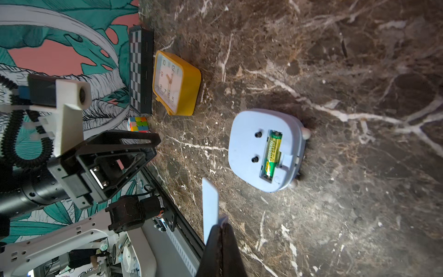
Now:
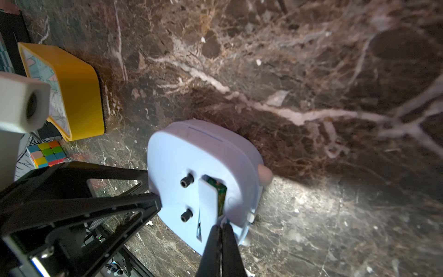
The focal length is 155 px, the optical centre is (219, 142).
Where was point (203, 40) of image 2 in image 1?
[288, 64]
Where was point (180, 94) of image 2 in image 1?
[263, 95]
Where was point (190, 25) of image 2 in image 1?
[282, 55]
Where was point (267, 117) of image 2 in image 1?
[323, 114]
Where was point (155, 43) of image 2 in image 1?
[254, 62]
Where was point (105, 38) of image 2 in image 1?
[216, 54]
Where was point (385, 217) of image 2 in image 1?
[394, 185]
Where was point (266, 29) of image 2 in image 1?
[332, 64]
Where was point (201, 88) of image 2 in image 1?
[280, 92]
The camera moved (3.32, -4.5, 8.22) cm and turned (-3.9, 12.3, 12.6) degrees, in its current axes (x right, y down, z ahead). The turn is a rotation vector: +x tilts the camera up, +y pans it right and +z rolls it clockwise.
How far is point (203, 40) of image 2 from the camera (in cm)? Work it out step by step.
Match in image 1: (288, 64)
Lens distortion: small, but non-square pixels can throw off triangulation
Depth ≈ 11.5 cm
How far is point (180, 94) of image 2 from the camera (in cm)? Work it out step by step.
Match in image 1: (263, 95)
Lens distortion: small
With the camera's turn undone = (263, 95) rotated by (3.9, -12.3, -12.6) degrees = (217, 80)
Disparity in x = 217 - 180 = 37 px
Pixels from centre = 217 - 219 = -2 px
Depth = (focal length * move right - pixels from centre * move ahead) / disparity = (155 * 3.32 - (-2) * 8.22) / 37 = (514.6 - (-16.44)) / 37 = 531.04 / 37 = 14.4 cm
